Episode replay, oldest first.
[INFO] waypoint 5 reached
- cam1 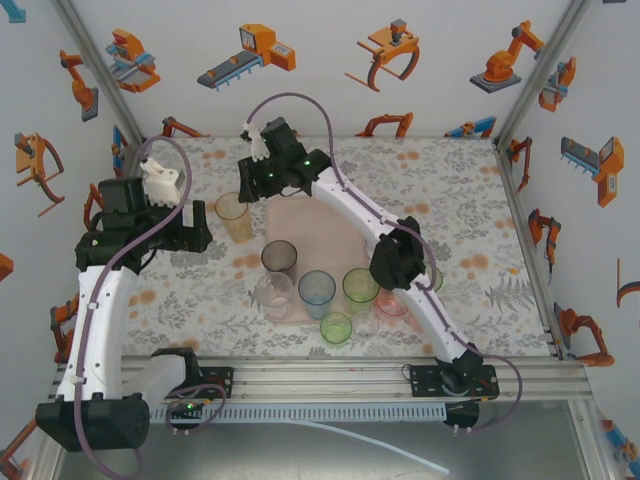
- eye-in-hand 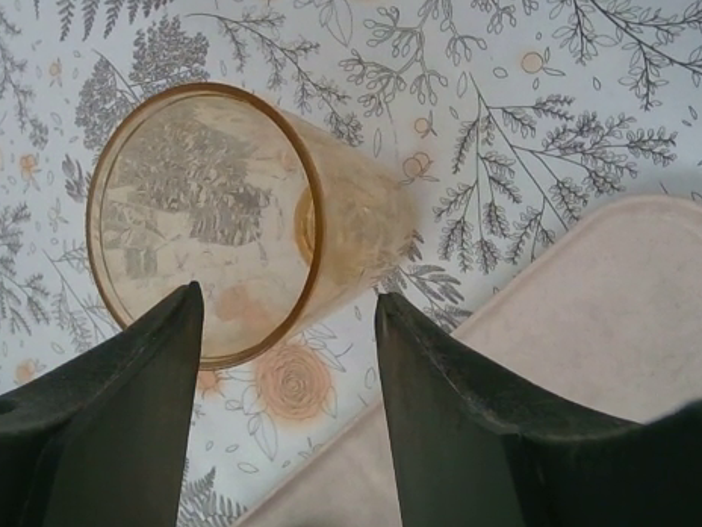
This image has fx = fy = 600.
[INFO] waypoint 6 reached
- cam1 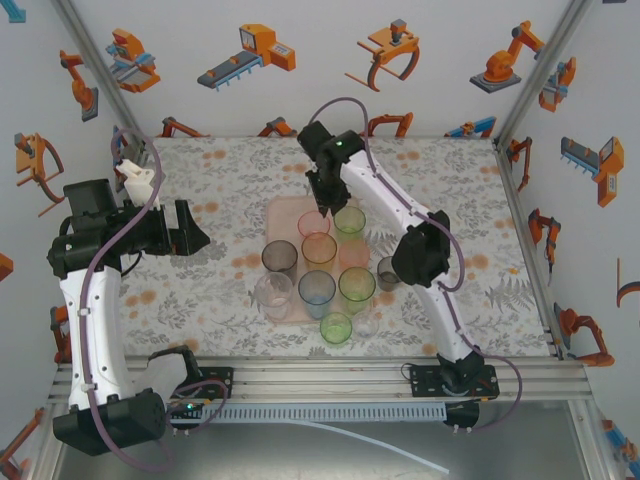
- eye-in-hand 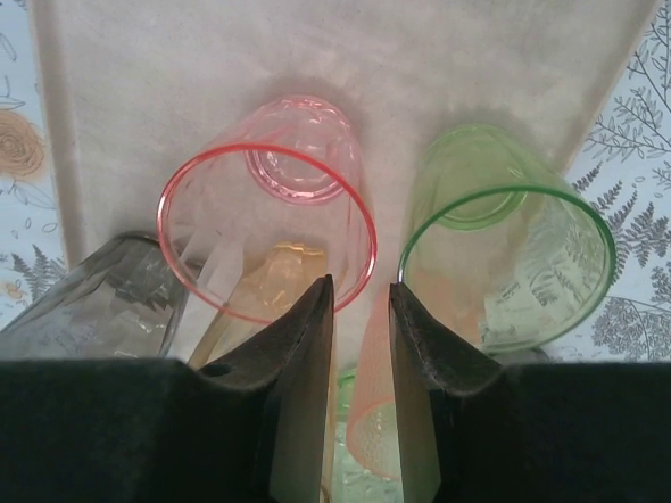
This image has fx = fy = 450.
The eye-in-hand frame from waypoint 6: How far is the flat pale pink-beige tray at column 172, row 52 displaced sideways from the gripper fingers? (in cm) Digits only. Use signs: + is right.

-9.5

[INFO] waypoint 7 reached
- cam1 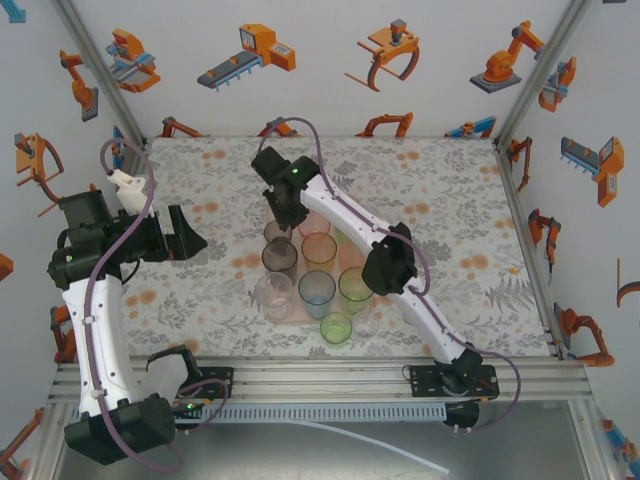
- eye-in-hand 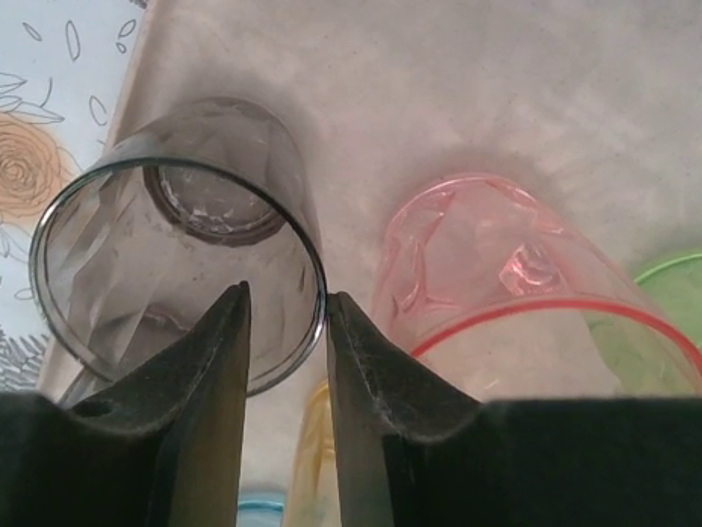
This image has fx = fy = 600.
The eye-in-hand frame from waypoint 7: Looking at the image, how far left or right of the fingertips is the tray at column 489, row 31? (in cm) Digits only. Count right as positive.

+6.2

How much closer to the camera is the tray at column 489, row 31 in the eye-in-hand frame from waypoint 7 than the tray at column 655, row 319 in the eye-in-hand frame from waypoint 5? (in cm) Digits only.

5.3

